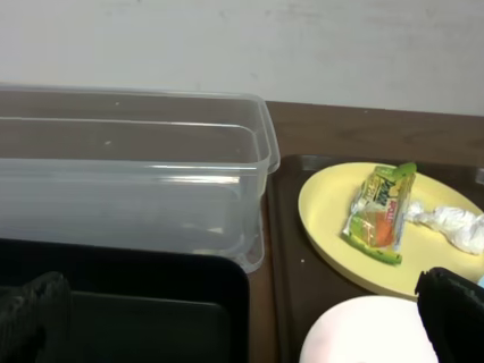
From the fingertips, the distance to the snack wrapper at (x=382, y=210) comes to 31.0 centimetres.
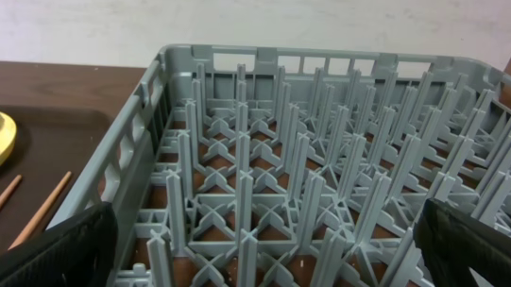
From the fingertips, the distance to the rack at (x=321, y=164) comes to 28.5 centimetres.
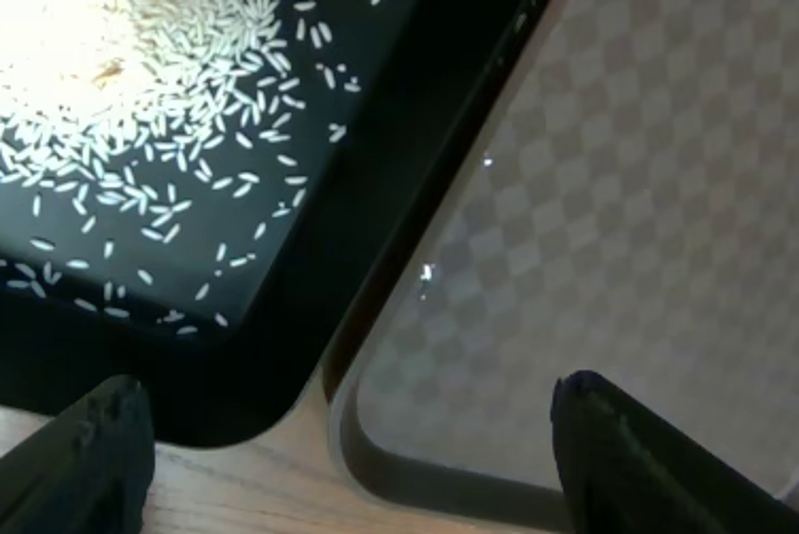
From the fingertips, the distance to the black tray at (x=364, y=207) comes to 11.4 centimetres.
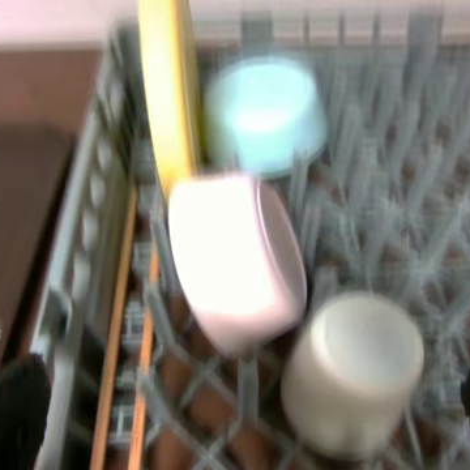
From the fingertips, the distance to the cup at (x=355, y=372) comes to 12.3 centimetres.
